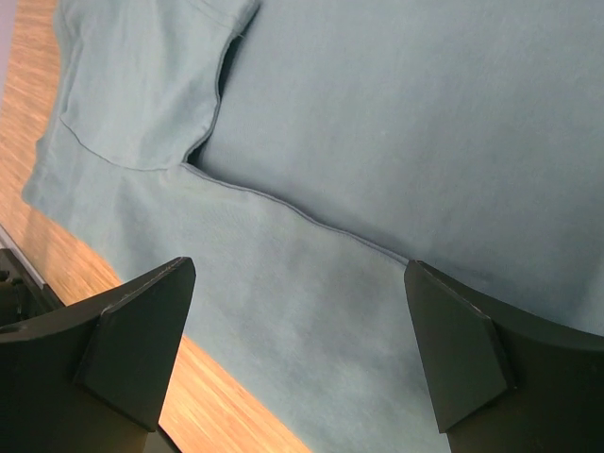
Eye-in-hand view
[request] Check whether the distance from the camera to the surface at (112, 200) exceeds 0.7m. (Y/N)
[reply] N
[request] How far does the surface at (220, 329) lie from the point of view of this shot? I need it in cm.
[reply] 23.9cm
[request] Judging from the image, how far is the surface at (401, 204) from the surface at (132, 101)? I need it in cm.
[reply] 25.4cm
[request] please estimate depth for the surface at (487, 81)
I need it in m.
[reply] 0.149m
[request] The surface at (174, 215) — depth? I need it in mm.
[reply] 271mm
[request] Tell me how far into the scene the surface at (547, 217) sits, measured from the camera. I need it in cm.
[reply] 13.6cm
